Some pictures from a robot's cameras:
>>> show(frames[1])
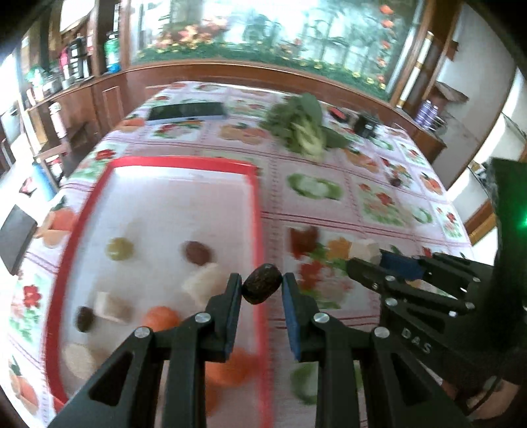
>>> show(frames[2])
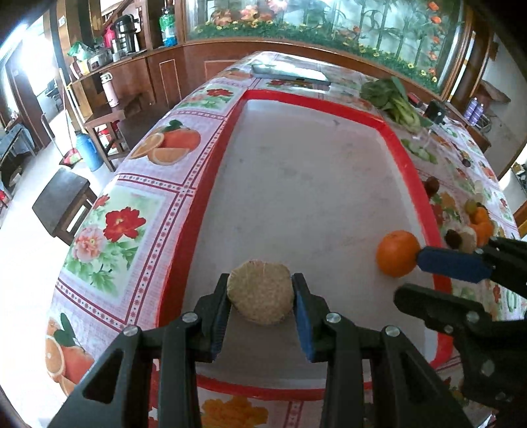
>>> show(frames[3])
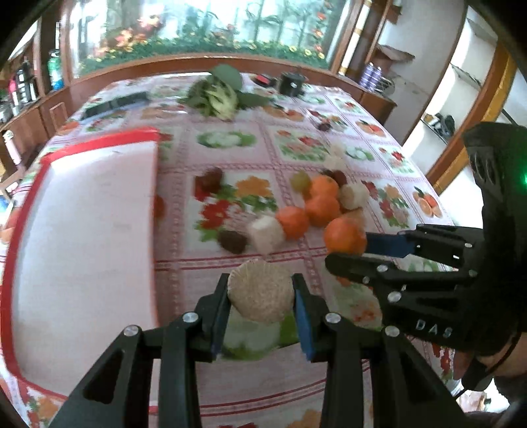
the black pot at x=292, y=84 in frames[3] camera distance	41.8 centimeters
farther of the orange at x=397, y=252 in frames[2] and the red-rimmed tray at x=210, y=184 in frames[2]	the red-rimmed tray
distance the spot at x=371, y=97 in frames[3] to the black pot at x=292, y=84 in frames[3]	115.2 centimeters
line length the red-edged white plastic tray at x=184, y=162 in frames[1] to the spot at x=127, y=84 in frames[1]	126.4 centimeters
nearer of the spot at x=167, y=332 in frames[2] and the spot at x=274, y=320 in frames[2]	the spot at x=167, y=332 in frames[2]
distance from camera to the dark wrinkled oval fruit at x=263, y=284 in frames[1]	11.4 centimeters
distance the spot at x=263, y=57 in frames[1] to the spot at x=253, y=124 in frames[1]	92.9 centimeters
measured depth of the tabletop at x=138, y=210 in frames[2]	15.0 centimeters
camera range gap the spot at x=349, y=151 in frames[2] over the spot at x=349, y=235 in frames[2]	5.7 centimeters
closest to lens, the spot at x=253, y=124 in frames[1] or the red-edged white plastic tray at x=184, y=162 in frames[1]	the red-edged white plastic tray at x=184, y=162 in frames[1]
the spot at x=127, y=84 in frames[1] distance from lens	82.9 centimeters
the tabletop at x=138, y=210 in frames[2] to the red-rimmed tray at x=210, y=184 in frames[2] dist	6.8 centimeters
